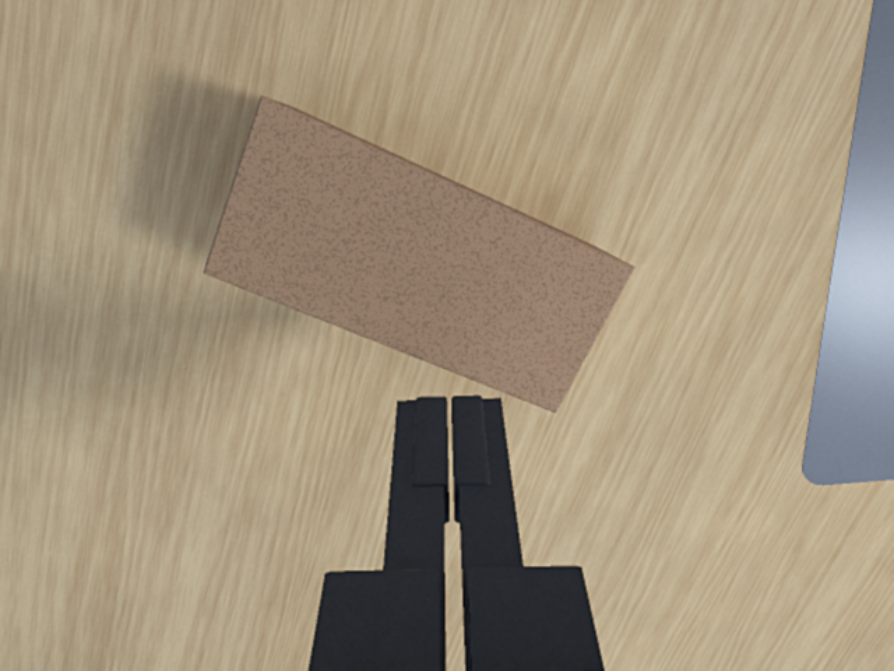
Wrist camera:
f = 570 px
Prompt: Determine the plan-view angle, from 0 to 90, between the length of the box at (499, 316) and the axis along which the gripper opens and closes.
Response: approximately 25°

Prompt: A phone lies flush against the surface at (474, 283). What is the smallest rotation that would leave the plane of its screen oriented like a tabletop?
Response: approximately 0°

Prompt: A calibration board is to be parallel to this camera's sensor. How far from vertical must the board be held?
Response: approximately 72°

